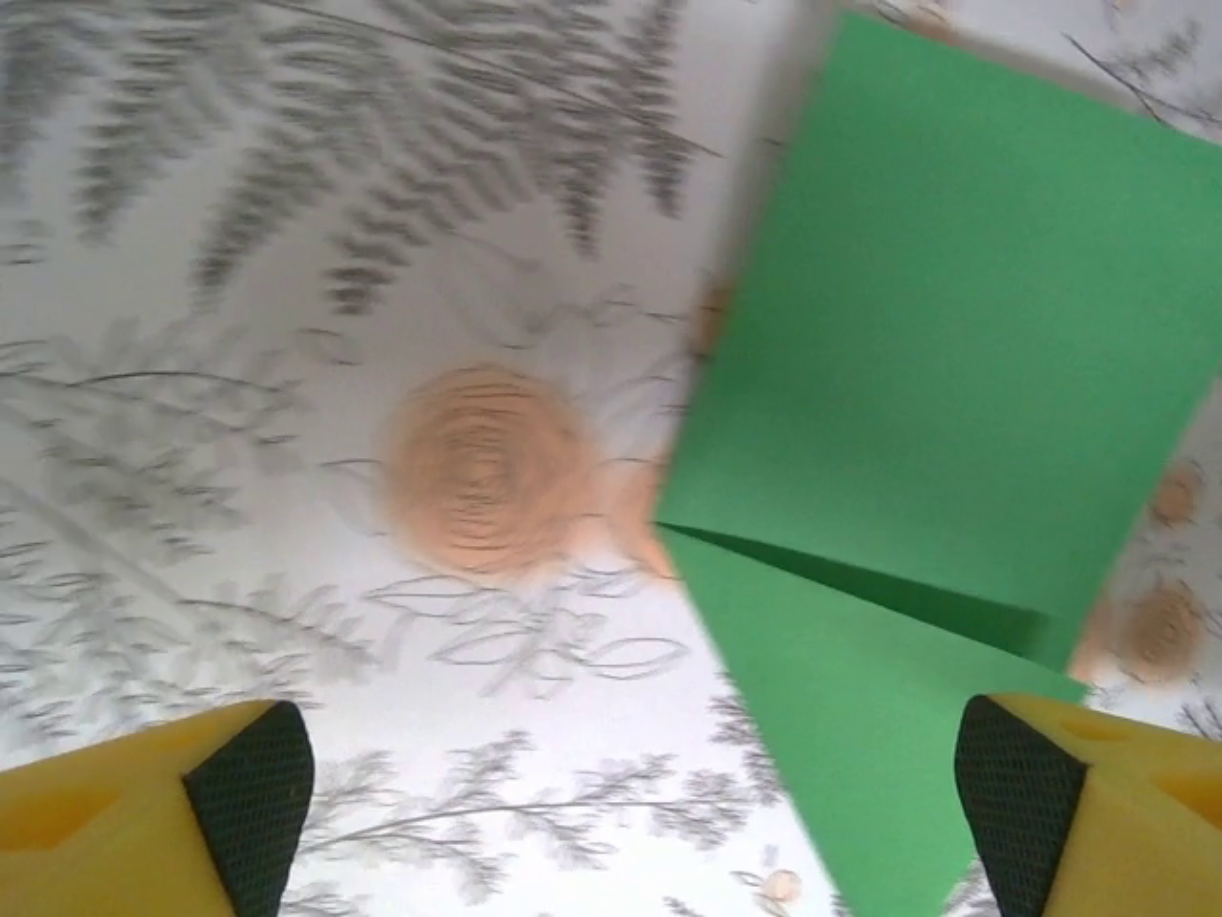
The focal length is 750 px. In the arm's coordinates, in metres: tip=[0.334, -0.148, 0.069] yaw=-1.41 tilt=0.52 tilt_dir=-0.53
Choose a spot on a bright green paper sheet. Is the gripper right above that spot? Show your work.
Bright green paper sheet: at (969, 352)
Where the gripper would land: (532, 621)
Gap right in the image ≈ 0.094 m
Gap up in the image ≈ 0.053 m
Image right, in the arm's axes = (cos(yaw), sin(yaw)) = (cos(-1.41), sin(-1.41)) = (0.160, -0.987)
Image up, in the arm's axes = (-sin(yaw), cos(yaw)) = (0.987, 0.160)
Move = gap right * image right + gap up * image up = 0.094 * (0.160, -0.987) + 0.053 * (0.987, 0.160) = (0.067, -0.084) m
New position = tip + move = (0.334, -0.148) + (0.067, -0.084) = (0.401, -0.232) m
Length of the move = sqrt(0.067^2 + (-0.084)^2) = 0.107 m
Lined up (within 0.02 m)? 0.107 >= 0.02, so no
